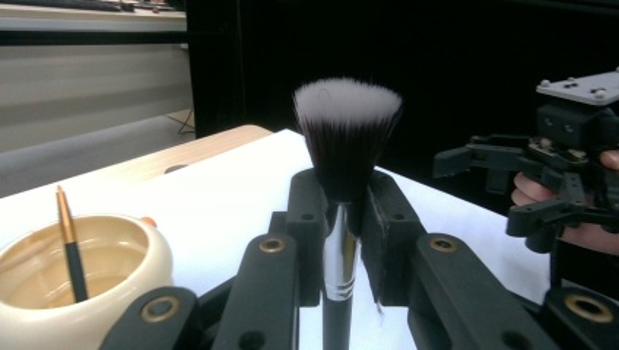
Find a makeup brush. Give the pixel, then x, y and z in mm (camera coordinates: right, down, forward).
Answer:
(346, 139), at (9, -9, 79)

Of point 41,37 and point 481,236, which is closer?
point 481,236

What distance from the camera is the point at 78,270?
206mm

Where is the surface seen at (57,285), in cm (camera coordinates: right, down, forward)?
(-17.8, 7.8, 22.2)

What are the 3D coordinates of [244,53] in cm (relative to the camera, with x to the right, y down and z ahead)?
(-29.5, -55.2, 142.9)

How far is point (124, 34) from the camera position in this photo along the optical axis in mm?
1027

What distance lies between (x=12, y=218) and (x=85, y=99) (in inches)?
49.20

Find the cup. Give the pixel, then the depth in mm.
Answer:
[116,258], 240 mm

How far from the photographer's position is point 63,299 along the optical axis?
8.67 inches

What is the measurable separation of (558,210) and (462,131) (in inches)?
33.89

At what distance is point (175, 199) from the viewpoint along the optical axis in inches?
16.30

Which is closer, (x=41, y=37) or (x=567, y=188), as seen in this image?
(x=567, y=188)

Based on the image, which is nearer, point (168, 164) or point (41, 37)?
point (168, 164)

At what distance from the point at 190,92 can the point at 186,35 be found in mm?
680

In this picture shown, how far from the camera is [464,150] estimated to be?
310 mm

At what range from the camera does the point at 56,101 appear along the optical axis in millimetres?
1280

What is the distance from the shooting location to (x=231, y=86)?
148.7 cm

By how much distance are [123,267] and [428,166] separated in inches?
40.58

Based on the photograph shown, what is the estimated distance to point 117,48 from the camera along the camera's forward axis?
55.72 inches
